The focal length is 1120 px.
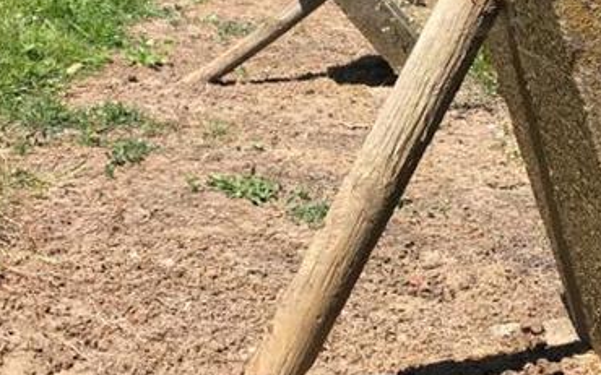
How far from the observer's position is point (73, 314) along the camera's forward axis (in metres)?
3.47

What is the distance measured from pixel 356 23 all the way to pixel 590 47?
3602mm

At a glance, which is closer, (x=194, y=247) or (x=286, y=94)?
(x=194, y=247)

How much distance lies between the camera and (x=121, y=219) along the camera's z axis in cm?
410

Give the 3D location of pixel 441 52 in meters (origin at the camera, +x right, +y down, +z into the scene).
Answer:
(0.35, -0.33, 2.74)

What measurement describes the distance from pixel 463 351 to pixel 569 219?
677 millimetres

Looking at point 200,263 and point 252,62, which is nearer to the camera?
point 200,263

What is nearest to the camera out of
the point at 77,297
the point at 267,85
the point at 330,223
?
the point at 330,223

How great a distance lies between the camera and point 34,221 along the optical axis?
4011mm

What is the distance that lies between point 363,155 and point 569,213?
555 mm

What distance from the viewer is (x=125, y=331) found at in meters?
3.41

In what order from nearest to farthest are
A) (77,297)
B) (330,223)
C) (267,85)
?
(330,223) < (77,297) < (267,85)

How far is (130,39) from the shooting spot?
22.1 feet

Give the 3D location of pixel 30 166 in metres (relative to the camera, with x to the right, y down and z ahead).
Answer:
(-1.06, -0.09, 4.50)

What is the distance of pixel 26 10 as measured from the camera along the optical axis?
6.45 meters

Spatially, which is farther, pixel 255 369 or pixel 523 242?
pixel 523 242

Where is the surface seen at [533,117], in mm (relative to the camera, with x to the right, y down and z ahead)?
(602, -179, 2861)

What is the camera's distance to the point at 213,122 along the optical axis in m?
5.43

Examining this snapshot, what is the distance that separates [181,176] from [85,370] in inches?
59.2

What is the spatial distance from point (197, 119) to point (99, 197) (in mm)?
1256

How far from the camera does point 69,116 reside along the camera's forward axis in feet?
16.7

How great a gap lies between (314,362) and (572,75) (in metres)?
1.17

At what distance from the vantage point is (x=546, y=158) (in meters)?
2.90
